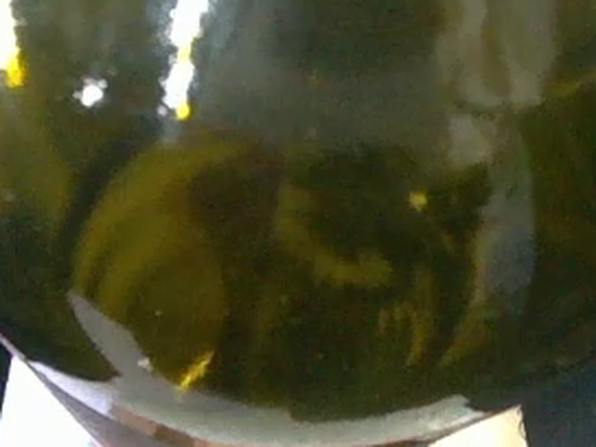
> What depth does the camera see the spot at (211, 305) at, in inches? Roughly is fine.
3 inches
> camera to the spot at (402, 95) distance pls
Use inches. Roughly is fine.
3 inches
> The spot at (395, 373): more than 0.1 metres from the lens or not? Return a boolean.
False
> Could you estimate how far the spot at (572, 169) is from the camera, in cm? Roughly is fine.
7 centimetres
